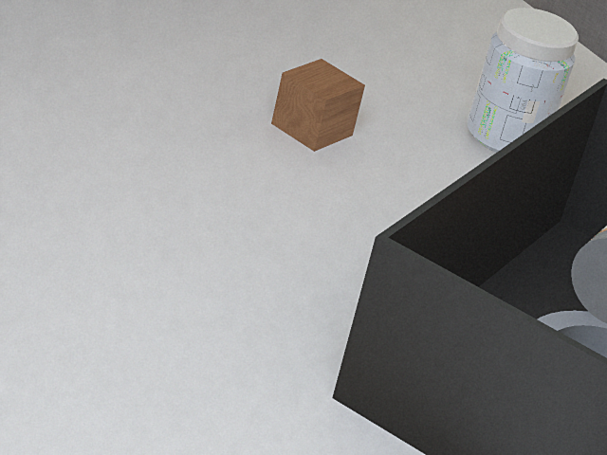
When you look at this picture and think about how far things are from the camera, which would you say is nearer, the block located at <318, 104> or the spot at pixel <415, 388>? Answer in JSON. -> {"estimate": "spot at pixel <415, 388>"}
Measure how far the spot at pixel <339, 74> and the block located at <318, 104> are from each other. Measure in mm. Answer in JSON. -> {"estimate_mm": 42}
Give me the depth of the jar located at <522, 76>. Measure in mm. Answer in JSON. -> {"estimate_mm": 1246}
